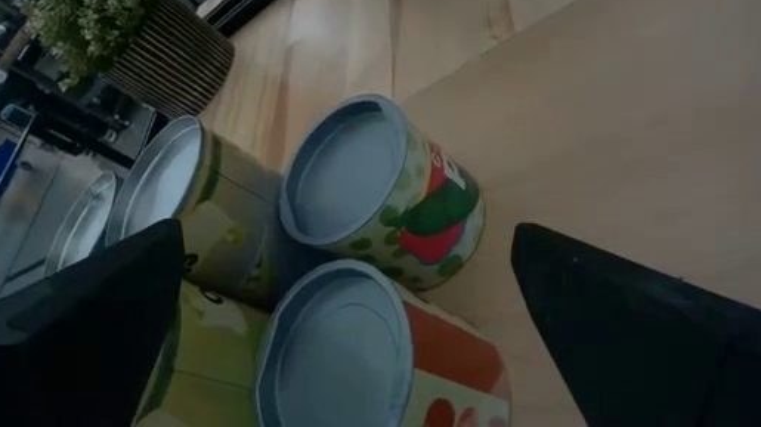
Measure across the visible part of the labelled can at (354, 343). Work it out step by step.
True size ~ 7.8 cm
Edges: (263, 343), (491, 343)
Apparent size = 491 - 263 = 228 px
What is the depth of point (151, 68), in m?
0.566
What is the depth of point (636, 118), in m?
0.177
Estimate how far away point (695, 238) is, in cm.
14.7
